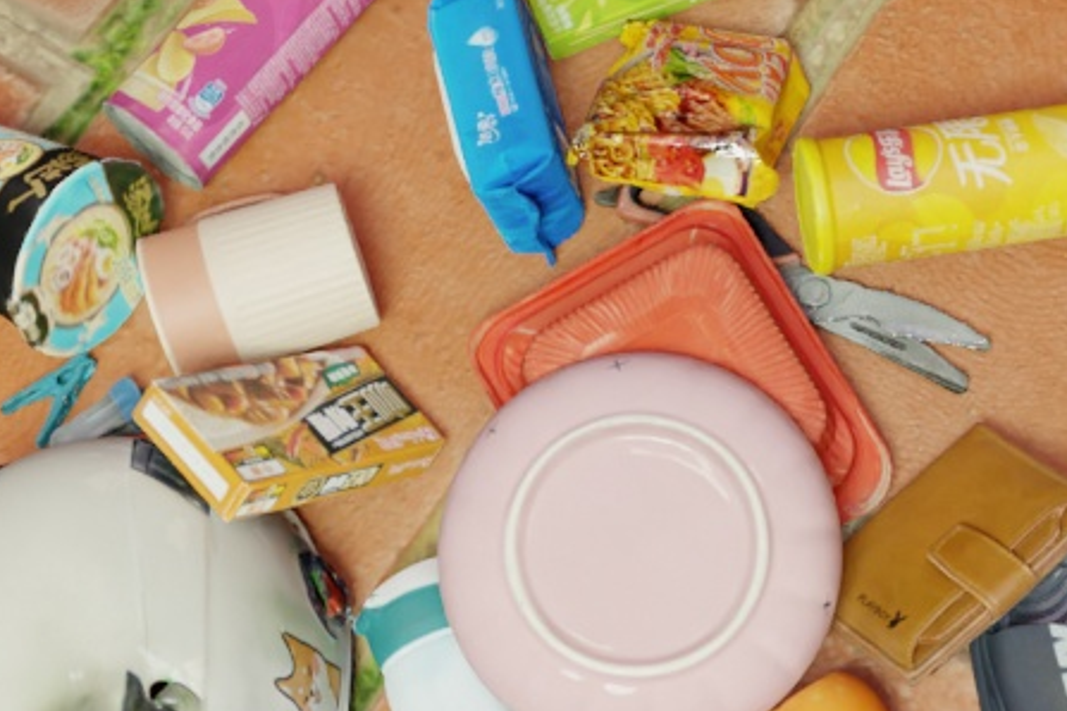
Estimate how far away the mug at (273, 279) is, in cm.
114.4
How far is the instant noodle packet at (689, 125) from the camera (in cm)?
115.2
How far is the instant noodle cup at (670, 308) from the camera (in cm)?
109.1
